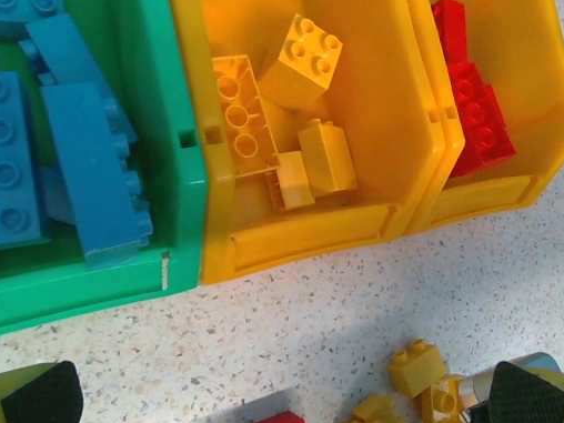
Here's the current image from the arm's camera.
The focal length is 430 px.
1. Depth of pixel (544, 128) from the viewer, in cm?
About 28cm.
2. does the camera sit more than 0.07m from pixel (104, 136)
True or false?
True.
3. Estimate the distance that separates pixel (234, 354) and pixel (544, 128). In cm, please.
About 24cm.
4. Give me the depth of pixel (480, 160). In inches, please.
About 10in.
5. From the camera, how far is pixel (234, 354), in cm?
About 23cm.
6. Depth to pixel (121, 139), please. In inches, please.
About 6in.
